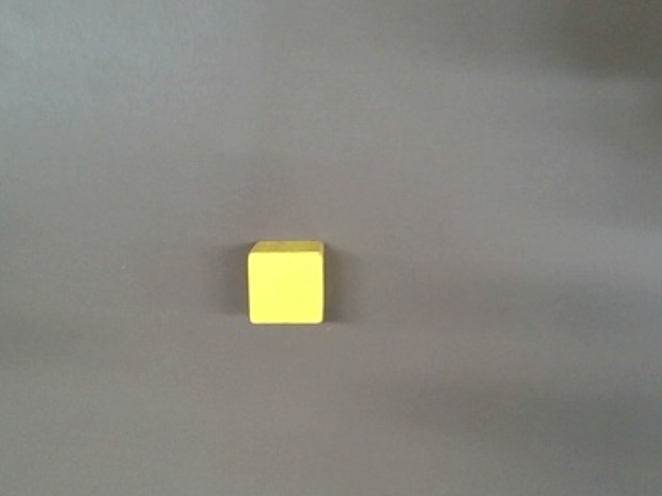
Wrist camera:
Q: What is the Euclidean distance between point <326, 257> and point <233, 270> in millimeters?
A: Looks like 70 millimetres.
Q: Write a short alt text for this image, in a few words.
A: Yellow block on a plain grey surface.
Q: How far apart are point <544, 135> and point <189, 36> in real space, point to point in millimeters?
A: Around 257 millimetres.
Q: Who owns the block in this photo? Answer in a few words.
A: Can't tell from the photo.
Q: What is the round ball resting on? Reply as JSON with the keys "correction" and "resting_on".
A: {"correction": "The object is a block with flat faces, not a round ball", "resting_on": "a plain grey surface"}
Q: What's the as-the-crow-flies distance from the block located at <286, 282> to point <137, 432> in millimeters?
A: Looks like 194 millimetres.
Q: Give me the range from the camera to the block located at <286, 282>. (Unit: millimeters)
A: I'd say 439 millimetres.
